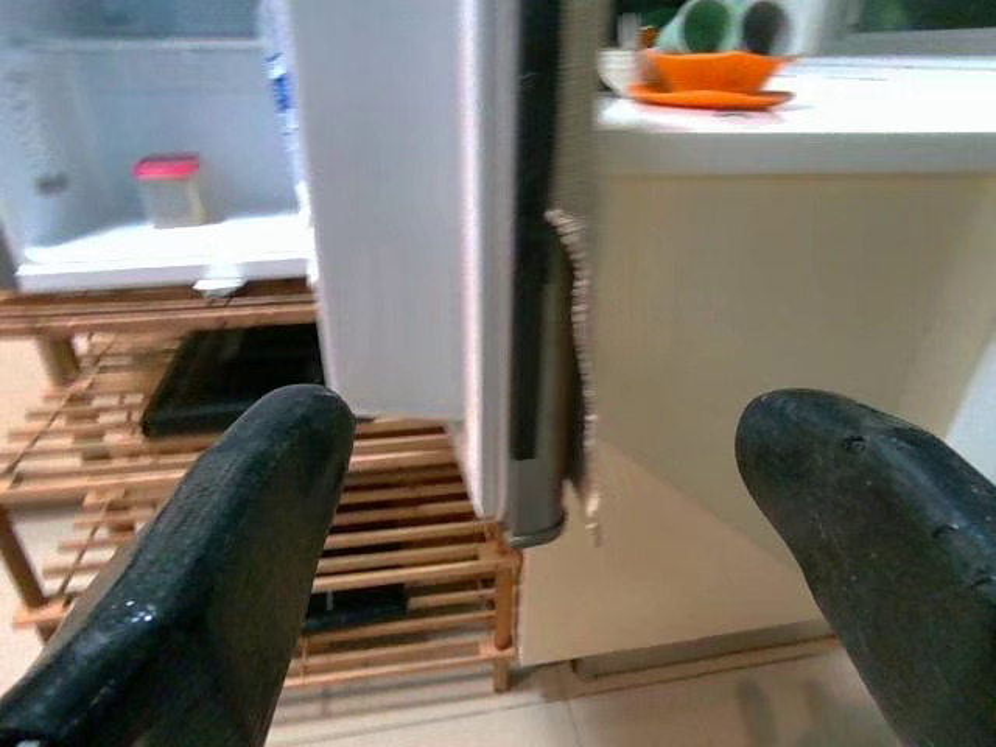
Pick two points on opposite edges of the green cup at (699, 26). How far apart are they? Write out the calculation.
True size ≈ 8.5 cm
Edges: (666, 26), (736, 26)
Apparent size = 736 − 666 = 70 px
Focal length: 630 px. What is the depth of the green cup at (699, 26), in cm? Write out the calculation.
Depth = focal length × true size ÷ apparent size = 630 × 8.5 ÷ 70 = 76.5 cm
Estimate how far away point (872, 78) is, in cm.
87.1
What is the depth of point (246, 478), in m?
0.07
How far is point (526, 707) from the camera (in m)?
0.86
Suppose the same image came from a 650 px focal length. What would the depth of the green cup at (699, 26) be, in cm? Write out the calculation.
Depth = focal length × true size ÷ apparent size = 650 × 8.5 ÷ 70 = 78.9 cm
